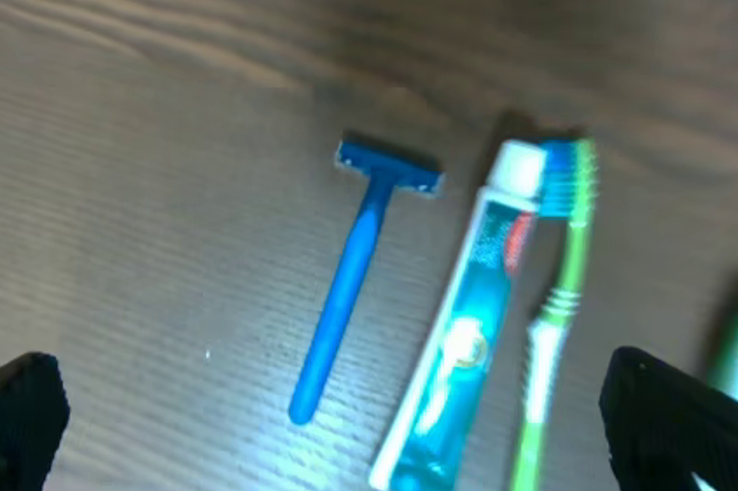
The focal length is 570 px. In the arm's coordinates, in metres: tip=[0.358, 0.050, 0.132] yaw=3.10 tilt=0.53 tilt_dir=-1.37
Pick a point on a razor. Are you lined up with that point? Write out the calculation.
Razor: pixel (357, 283)
Where the gripper would land: (362, 281)
Gap right in the image ≈ -0.001 m
Gap up in the image ≈ -0.001 m
Image right, in the arm's axes = (cos(yaw), sin(yaw)) = (cos(3.10), sin(3.10)) = (-0.999, 0.042)
Image up, in the arm's axes = (-sin(yaw), cos(yaw)) = (-0.042, -0.999)
Move = gap right * image right + gap up * image up = -0.001 * (-0.999, 0.042) + (-0.001) * (-0.042, -0.999) = (0.001, 0.001) m
Goal = tip + move = (0.358, 0.050) + (0.001, 0.001) = (0.359, 0.051) m
Distance to move = sqrt(0.001^2 + 0.001^2) = 0.001 m
Lined up (within 0.02 m)? 0.001 < 0.02, so yes
